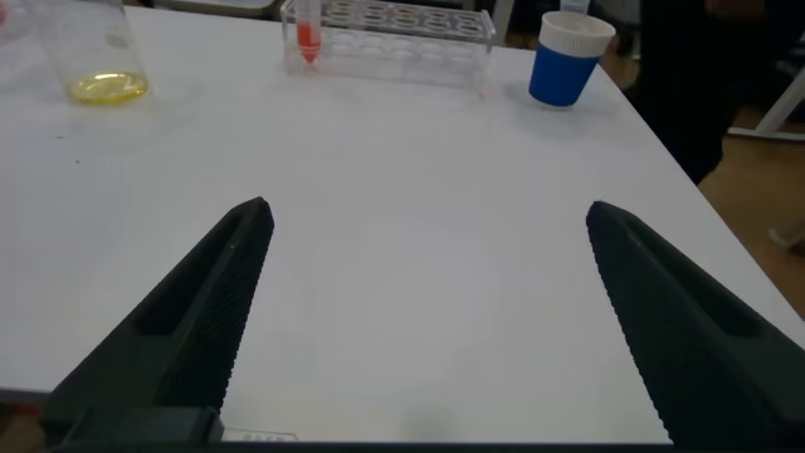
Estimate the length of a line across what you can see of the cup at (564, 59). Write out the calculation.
Actual span: about 6.3 cm
Endpoints: (536, 54), (595, 65)
Span in pixels = sqrt((595 - 536)^2 + (65 - 54)^2) = 60 px
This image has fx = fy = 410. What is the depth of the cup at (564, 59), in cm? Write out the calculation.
Depth = focal length * actual span / span in pixels = 410 * 6.3 / 60 = 43.0 cm
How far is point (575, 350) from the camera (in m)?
0.26
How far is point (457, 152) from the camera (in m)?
0.41
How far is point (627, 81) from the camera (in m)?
2.47
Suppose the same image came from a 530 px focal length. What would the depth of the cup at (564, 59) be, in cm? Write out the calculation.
Depth = focal length * actual span / span in pixels = 530 * 6.3 / 60 = 55.6 cm
